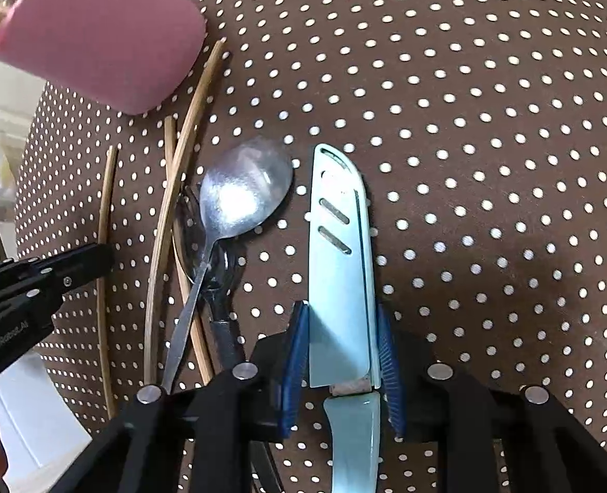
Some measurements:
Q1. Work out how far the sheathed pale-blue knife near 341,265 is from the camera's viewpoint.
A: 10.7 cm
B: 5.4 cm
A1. A

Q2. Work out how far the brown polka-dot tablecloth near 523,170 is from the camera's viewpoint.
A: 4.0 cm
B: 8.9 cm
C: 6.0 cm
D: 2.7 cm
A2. B

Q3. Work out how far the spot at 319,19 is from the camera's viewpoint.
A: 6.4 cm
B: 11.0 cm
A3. B

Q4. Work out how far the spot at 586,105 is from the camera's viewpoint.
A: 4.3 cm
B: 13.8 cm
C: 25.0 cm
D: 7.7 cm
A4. D

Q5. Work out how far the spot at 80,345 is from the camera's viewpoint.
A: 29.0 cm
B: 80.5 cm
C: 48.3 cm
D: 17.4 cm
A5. D

